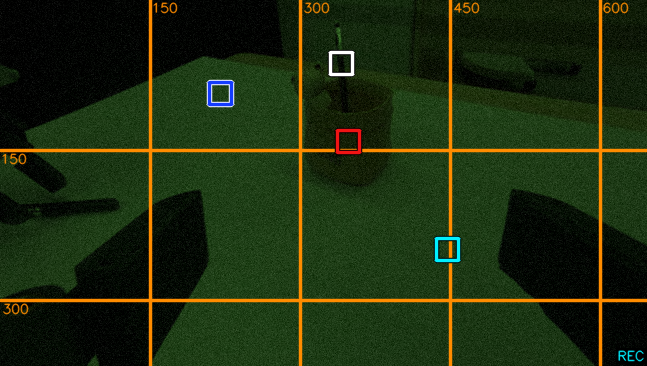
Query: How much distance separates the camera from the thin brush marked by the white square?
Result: 31.3 cm
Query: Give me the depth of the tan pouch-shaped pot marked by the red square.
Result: 28.1 cm
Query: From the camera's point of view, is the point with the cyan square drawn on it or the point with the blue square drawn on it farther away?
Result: The point with the blue square drawn on it
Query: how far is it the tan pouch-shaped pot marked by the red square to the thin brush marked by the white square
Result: 8.5 cm
